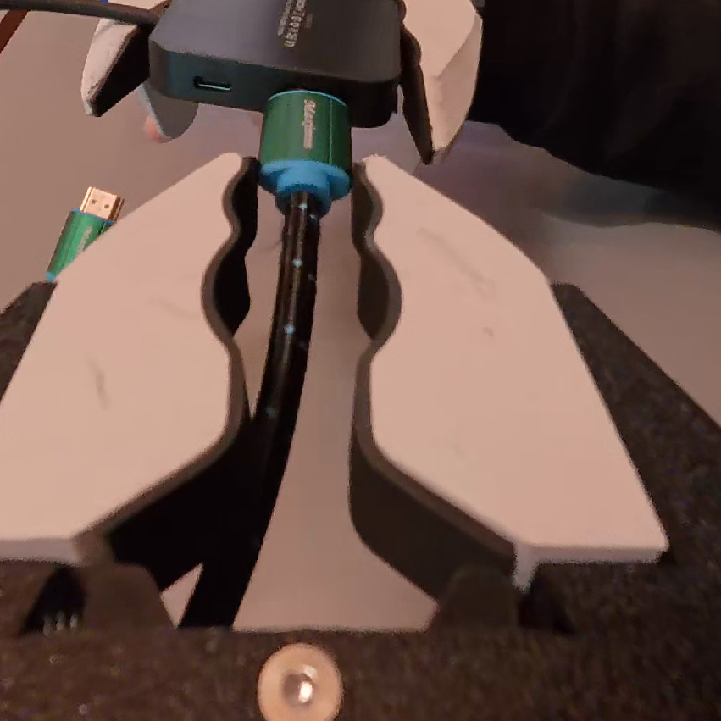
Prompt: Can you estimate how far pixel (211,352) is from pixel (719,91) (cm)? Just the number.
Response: 32.5

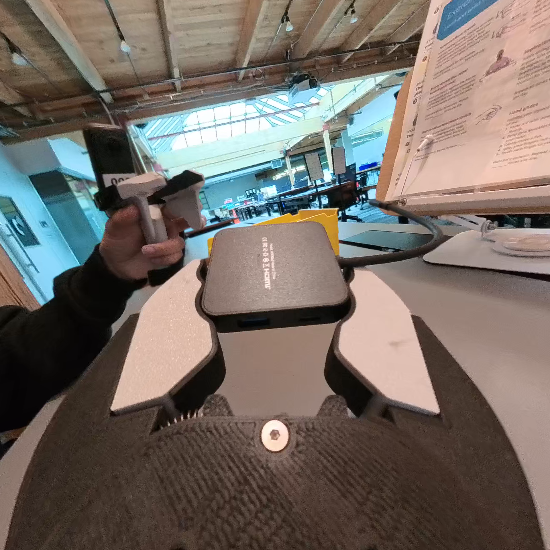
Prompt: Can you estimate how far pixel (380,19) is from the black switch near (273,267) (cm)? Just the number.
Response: 633.8

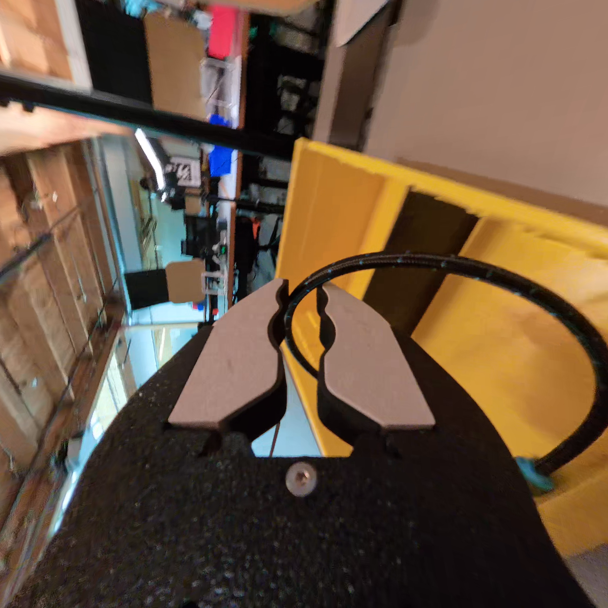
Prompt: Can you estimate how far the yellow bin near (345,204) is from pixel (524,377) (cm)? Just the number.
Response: 22.1

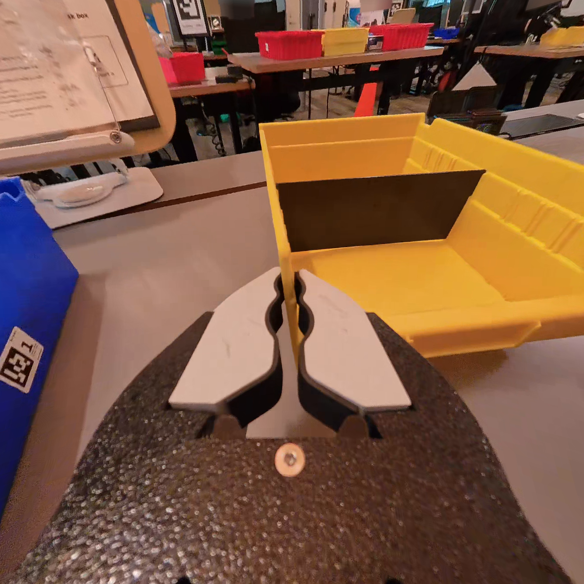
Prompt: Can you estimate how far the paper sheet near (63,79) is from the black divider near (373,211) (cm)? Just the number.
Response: 36.2

